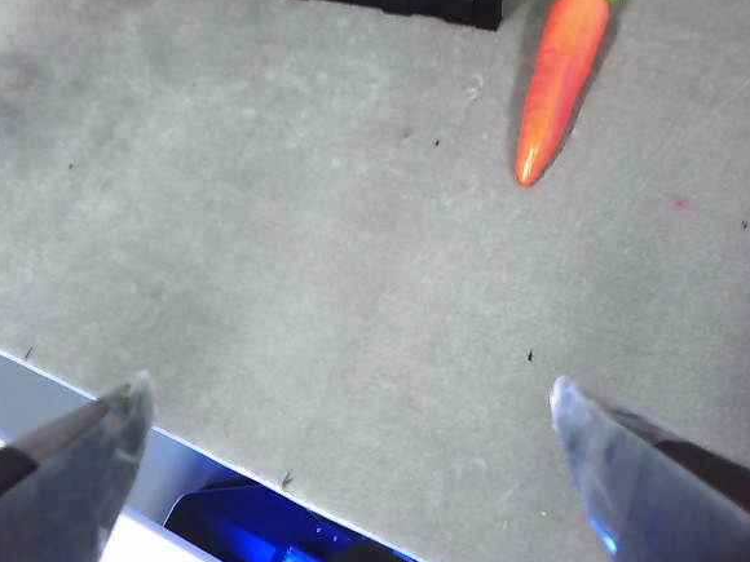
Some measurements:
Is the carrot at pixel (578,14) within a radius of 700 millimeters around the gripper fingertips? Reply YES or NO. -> YES
